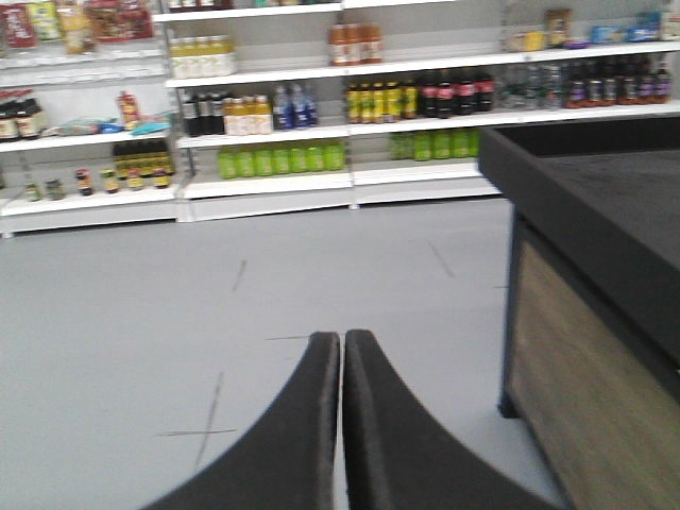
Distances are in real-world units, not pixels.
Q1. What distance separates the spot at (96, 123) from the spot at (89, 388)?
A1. About 1.65 meters

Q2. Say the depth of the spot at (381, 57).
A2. About 2.82 meters

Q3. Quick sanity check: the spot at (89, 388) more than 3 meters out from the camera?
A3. No

